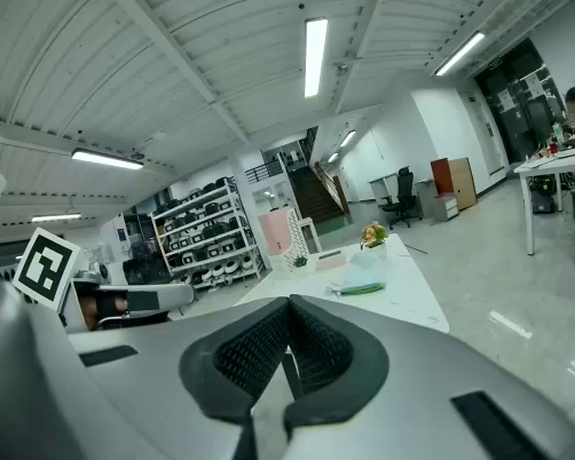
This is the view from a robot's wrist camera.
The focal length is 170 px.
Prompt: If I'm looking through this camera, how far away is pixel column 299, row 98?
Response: ~2551 mm

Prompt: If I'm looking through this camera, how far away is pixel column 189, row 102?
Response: ~1764 mm

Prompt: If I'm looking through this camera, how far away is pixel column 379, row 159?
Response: ~3827 mm

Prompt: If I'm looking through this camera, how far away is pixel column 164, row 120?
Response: ~1881 mm

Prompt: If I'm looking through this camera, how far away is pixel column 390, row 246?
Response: ~700 mm

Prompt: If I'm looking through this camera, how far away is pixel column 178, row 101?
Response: ~1655 mm

